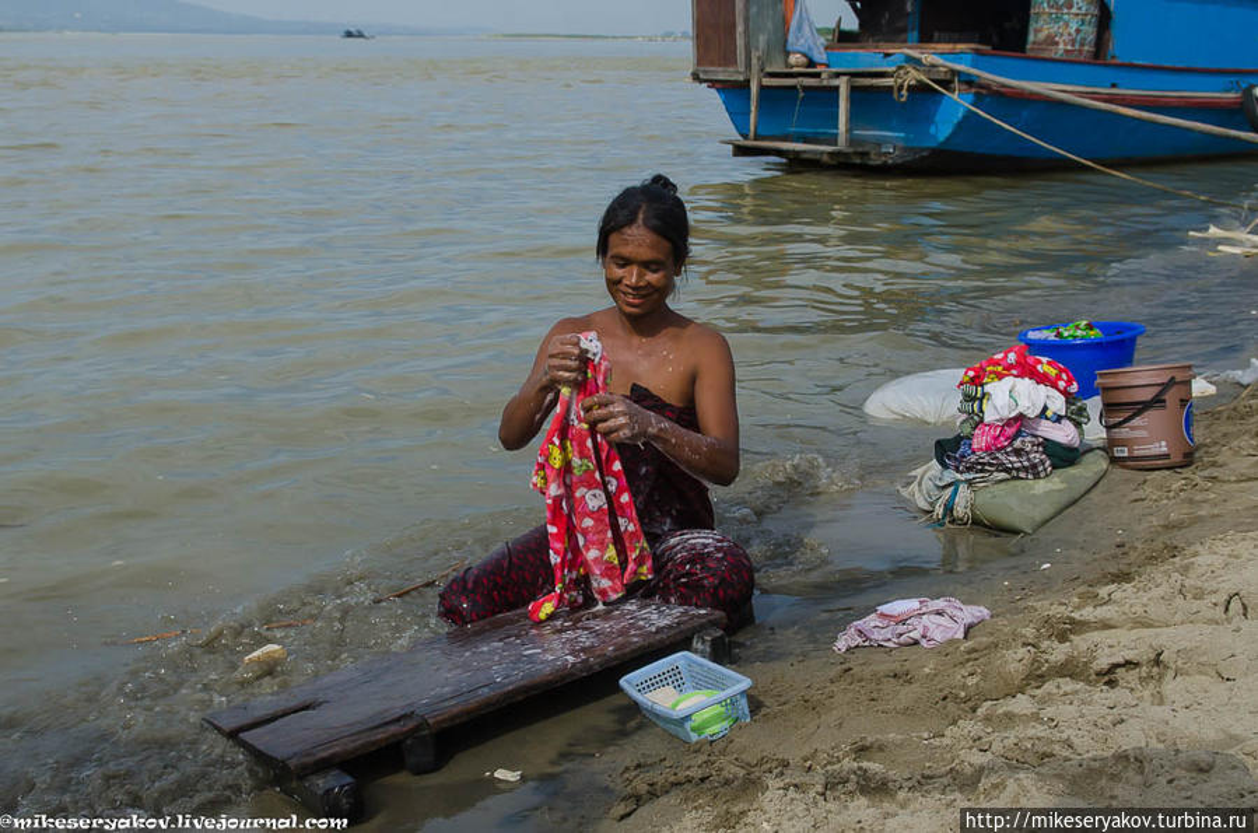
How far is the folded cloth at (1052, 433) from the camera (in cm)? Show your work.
Edge pixels: (1024, 420), (1081, 440)
True size ≈ 21.9 cm
Size in the image = √((1081 - 1024)² + (440 - 420)²) = 60 px
Focal length ≈ 1200 px
Depth = focal length · true size / size in the image = 1200 · 21.9 / 60 = 438.0 cm
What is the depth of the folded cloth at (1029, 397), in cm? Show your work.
Edge pixels: (983, 407), (1066, 398)
True size ≈ 29.4 cm
Size in the image = √((1066 - 983)² + (407 - 398)²) = 83 px
Depth = focal length · true size / size in the image = 1200 · 29.4 / 83 = 425.1 cm
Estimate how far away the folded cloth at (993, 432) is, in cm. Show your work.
Edge pixels: (971, 437), (1021, 428)
True size ≈ 18.0 cm
Size in the image = √((1021 - 971)² + (437 - 428)²) = 51 px
Depth = focal length · true size / size in the image = 1200 · 18.0 / 51 = 423.5 cm
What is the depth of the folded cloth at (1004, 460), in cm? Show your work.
Edge pixels: (951, 463), (1052, 463)
True size ≈ 35.8 cm
Size in the image = 1052 - 951 = 101 px
Depth = focal length · true size / size in the image = 1200 · 35.8 / 101 = 425.3 cm
